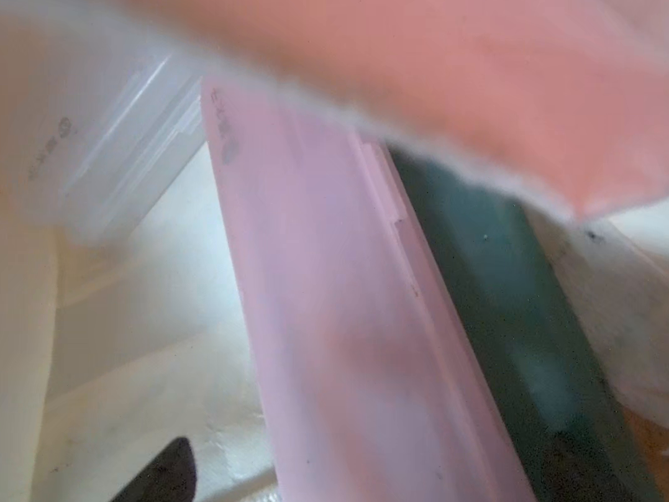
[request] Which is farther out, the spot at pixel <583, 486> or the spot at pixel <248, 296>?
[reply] the spot at pixel <248, 296>
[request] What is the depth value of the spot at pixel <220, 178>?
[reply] ~6.1 inches
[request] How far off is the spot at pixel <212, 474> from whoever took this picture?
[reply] ~6.6 inches
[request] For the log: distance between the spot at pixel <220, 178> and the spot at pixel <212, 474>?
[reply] ~4.0 inches
